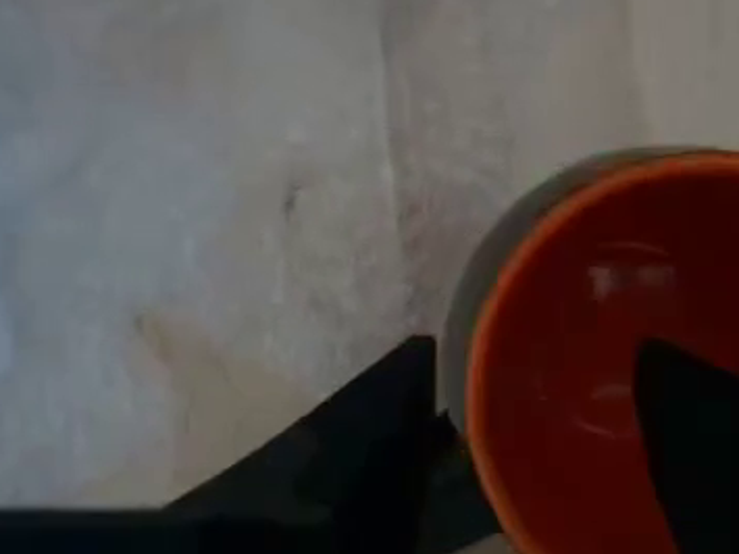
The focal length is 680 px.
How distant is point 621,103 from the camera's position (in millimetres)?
214

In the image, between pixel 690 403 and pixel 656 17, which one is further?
pixel 656 17

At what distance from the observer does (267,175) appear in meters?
0.24

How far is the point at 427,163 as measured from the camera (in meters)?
0.23

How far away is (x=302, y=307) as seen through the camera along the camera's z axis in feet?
0.79

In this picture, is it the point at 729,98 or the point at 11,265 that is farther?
the point at 11,265

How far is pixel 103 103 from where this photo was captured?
25.8 centimetres

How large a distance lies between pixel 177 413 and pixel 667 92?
0.663 ft

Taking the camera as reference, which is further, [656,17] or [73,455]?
[73,455]

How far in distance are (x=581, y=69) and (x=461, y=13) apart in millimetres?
46

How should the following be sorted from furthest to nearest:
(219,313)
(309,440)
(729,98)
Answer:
(219,313) > (729,98) > (309,440)

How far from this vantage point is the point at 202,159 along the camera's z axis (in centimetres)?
24.9

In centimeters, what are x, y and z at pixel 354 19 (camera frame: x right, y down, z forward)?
(-0.5, -9.0, 23.5)

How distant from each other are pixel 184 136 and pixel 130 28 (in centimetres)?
4.5

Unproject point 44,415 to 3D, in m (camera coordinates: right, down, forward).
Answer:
(-0.115, 0.050, 0.264)

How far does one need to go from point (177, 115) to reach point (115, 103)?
0.080 ft

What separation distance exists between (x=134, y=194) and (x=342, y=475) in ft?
0.70

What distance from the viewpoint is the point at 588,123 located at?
8.51 inches

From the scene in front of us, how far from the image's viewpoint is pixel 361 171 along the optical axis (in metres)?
0.23

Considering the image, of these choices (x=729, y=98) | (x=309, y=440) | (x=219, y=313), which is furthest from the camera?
(x=219, y=313)

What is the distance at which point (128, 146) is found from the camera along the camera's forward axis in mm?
255

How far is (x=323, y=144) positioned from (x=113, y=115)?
3.12 inches

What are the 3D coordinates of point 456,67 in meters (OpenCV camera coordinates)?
(0.030, -0.072, 0.226)
